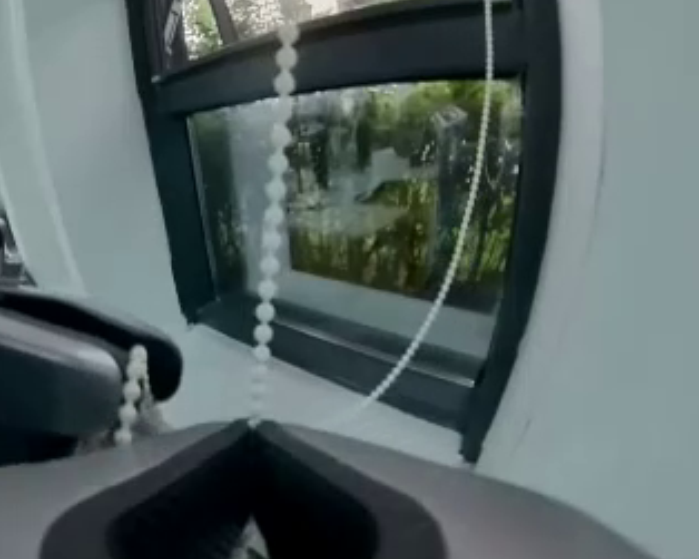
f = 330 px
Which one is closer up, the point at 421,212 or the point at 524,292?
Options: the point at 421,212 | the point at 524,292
the point at 524,292

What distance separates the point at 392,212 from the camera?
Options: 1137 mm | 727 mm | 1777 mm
727 mm

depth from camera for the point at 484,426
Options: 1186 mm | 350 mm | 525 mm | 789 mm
525 mm

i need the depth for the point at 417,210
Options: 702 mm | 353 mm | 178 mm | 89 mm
702 mm

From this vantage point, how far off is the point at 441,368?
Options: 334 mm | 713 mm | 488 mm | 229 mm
713 mm

